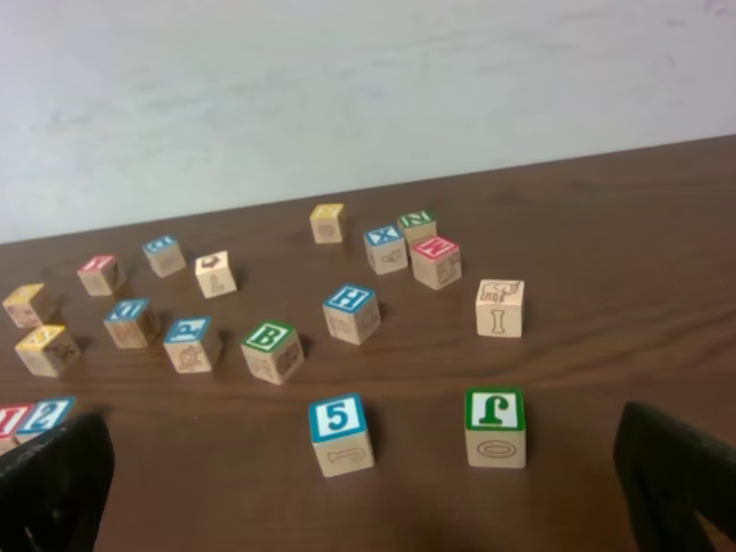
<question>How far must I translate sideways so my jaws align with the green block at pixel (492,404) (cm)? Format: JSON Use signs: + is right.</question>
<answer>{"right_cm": 7.3}</answer>
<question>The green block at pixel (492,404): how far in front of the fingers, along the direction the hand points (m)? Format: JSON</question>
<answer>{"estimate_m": 0.141}</answer>
